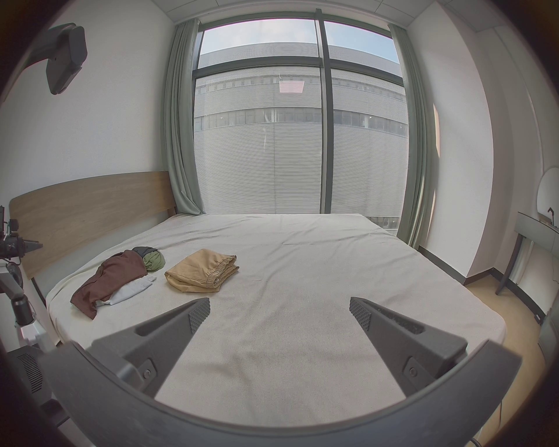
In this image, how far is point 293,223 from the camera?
1.175 m

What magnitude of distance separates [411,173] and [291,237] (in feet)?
4.826

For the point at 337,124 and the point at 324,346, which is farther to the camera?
the point at 337,124

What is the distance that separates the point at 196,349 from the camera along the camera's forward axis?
0.873 feet

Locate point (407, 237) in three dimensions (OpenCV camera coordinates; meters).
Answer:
(1.435, 0.152, 1.362)

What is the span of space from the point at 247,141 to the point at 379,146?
4.493 feet

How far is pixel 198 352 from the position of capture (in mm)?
260

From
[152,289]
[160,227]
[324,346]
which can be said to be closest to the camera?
[324,346]

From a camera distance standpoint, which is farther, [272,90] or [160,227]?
[272,90]

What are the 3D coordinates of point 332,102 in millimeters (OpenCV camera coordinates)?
(511, -1147, 1136)

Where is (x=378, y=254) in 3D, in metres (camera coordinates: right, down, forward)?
(0.505, 0.152, 0.675)

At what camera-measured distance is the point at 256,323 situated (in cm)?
35.5

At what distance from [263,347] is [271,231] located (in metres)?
0.754

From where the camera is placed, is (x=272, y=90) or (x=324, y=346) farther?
(x=272, y=90)

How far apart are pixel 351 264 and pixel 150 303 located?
789 millimetres

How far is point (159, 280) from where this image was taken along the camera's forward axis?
491mm

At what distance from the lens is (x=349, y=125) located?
4.063 feet

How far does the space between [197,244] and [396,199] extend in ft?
6.406

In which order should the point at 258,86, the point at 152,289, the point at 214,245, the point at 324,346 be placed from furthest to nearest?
the point at 258,86
the point at 214,245
the point at 152,289
the point at 324,346

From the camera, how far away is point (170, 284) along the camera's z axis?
18.77 inches

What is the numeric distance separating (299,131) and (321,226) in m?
0.993

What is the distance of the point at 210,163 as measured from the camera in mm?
1453

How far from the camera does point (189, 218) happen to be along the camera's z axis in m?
1.318
